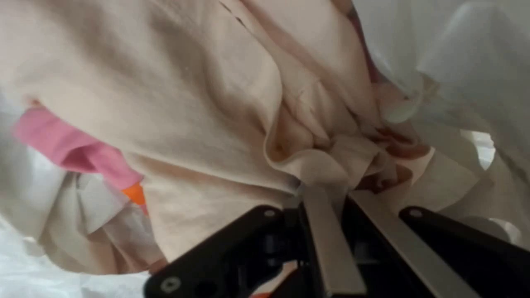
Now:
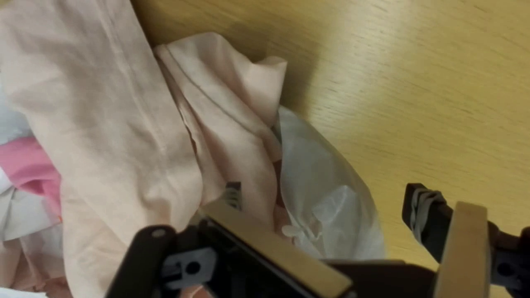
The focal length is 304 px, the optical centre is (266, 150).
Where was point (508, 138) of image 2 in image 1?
out of view
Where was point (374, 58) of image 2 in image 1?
out of view
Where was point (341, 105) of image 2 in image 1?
out of view
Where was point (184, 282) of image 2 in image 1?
on the gripper
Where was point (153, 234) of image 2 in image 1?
on the gripper
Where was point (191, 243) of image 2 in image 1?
on the gripper
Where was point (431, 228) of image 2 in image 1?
on the gripper
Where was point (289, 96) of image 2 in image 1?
out of view
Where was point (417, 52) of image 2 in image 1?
out of view
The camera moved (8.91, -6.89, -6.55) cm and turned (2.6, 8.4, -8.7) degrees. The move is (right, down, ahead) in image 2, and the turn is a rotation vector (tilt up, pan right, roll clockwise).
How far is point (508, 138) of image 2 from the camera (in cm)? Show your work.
Same point in image 1: out of view, so can't triangulate
Depth ≈ 26.6 cm
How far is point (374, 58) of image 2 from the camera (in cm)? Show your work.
Same point in image 1: out of view, so can't triangulate
Depth ≈ 22.1 cm
